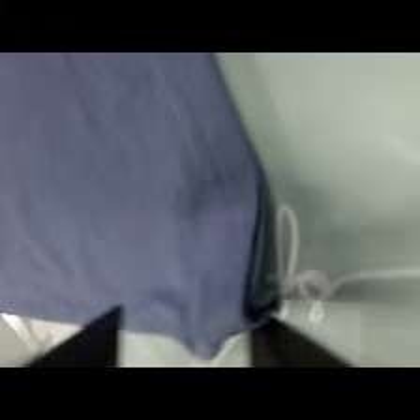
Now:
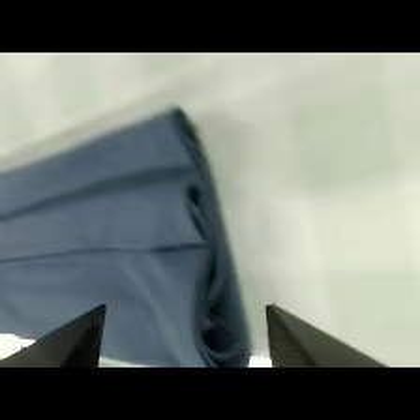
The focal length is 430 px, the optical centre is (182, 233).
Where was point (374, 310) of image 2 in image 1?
out of view
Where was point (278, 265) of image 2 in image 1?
out of view
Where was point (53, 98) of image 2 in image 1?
out of view
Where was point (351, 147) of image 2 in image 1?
out of view
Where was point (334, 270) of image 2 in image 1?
out of view
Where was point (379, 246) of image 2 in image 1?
out of view
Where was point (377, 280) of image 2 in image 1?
out of view
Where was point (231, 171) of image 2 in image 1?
out of view
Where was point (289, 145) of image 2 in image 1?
out of view
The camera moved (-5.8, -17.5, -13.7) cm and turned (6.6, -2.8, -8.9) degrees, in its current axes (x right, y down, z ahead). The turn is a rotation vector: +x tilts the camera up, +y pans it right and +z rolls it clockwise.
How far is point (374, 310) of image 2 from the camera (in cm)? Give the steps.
In image 1: out of view, so can't triangulate
Depth by eye ~ 19.9 cm
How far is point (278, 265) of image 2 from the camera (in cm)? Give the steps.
In image 1: out of view, so can't triangulate
Depth by eye ~ 22.4 cm
